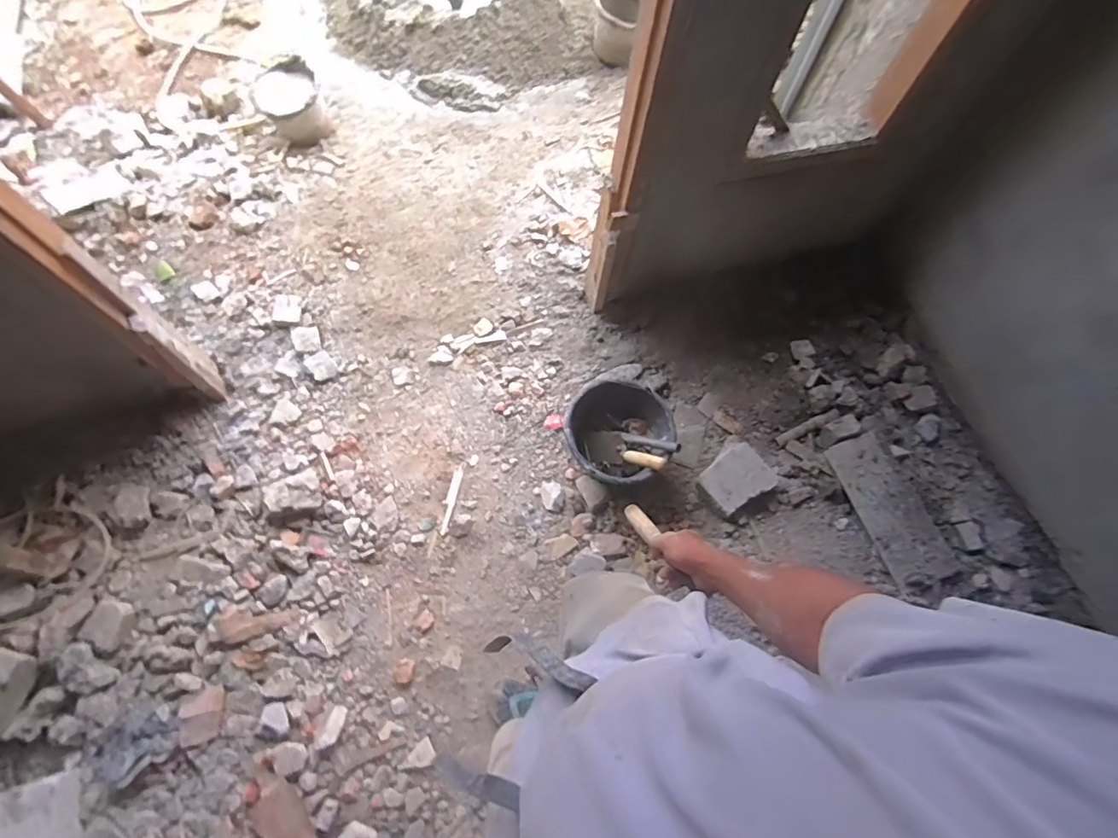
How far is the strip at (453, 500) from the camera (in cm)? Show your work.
Endpoints: (460, 464), (441, 536)
Actual size ≈ 20.3 cm
Apparent size = √((460 - 441)² + (536 - 464)²) = 74 px
Focal length ≈ 520 px
Depth = focal length · actual size / apparent size = 520 · 20.3 / 74 = 142.6 cm
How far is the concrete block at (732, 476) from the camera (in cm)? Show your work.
Endpoints: (709, 503), (761, 457)
Actual size ≈ 19.0 cm
Apparent size = √((761 - 709)² + (503 - 457)²) = 69 px
Depth = focal length · actual size / apparent size = 520 · 19.0 / 69 = 143.2 cm
